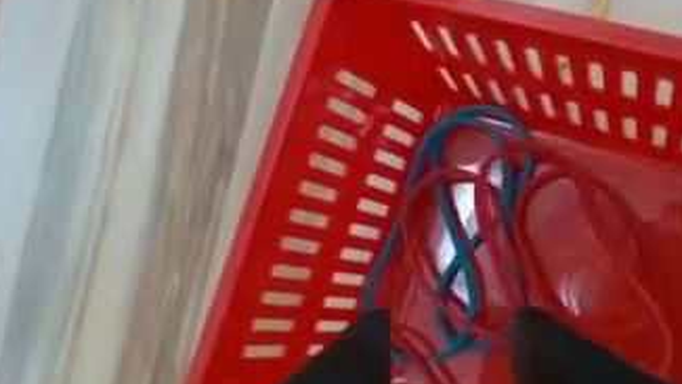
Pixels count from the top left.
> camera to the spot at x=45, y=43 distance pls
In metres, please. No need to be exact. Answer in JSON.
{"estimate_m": 0.28}
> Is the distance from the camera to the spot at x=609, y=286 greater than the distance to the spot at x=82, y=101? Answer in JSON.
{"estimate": false}
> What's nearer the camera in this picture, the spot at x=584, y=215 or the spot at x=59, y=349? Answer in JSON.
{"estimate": "spot at x=584, y=215"}
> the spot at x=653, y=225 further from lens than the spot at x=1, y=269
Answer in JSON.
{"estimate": false}
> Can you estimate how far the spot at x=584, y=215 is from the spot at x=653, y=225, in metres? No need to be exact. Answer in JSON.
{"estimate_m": 0.02}
